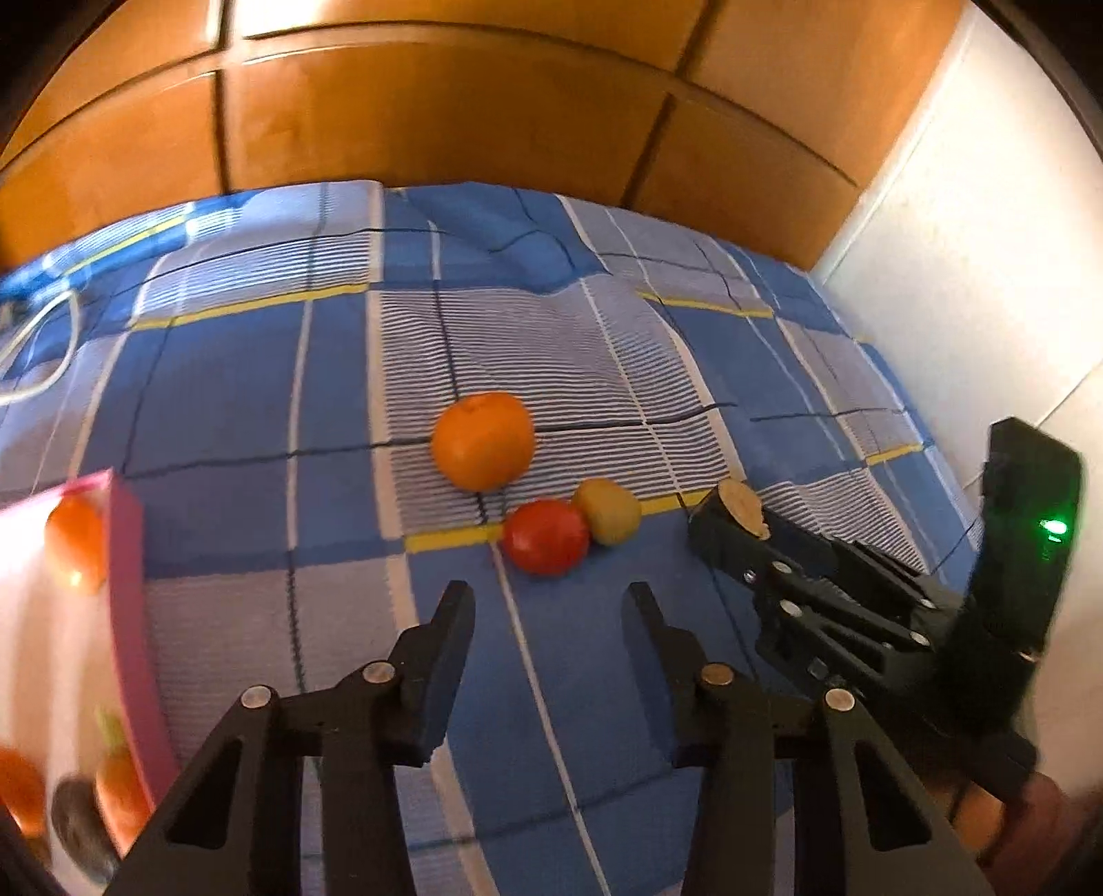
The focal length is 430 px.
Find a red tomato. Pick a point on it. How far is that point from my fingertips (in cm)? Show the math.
Where the fingertips would meet: pixel (547, 591), depth ≈ 13.1 cm
Red tomato: pixel (545, 536), depth ≈ 14.9 cm
Forward = object depth - fingertip depth = 14.9 - 13.1 = 1.8 cm
Right of the fingertips ≈ -0.1 cm
Down from the fingertips ≈ -1.5 cm
Total distance = √(forward² + right² + down²) = √(1.8² + (-0.1)² + (-1.5)²) = 2.3 cm
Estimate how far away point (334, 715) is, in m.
0.063
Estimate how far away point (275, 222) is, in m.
0.215
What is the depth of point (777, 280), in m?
0.389
